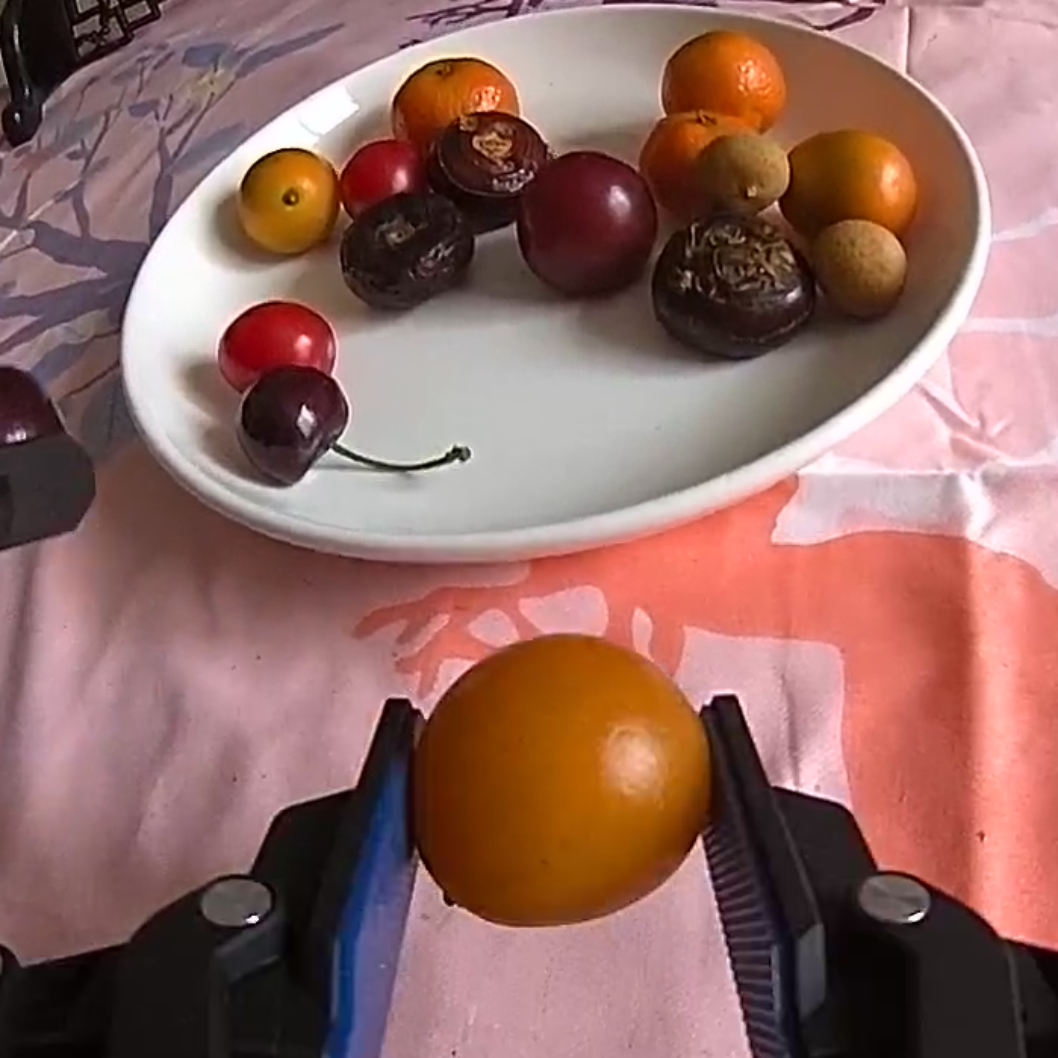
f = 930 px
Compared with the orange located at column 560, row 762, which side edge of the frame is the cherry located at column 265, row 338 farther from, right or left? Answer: right
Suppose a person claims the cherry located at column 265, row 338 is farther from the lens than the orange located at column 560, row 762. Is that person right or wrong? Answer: right
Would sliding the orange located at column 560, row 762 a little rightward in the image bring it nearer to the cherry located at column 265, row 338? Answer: no
